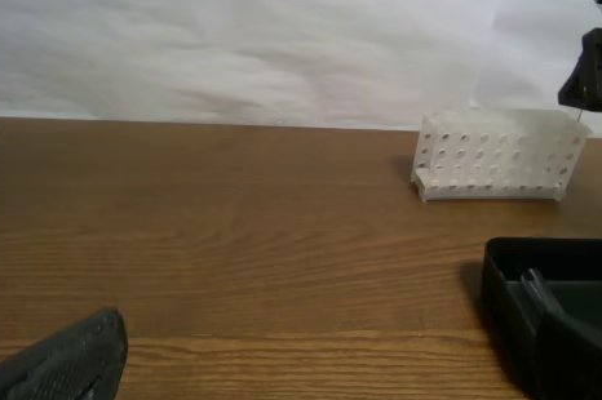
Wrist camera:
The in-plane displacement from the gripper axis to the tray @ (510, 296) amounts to 12.6 centimeters to the right and 13.1 centimeters down.
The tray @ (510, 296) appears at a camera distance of 29.7 centimeters.
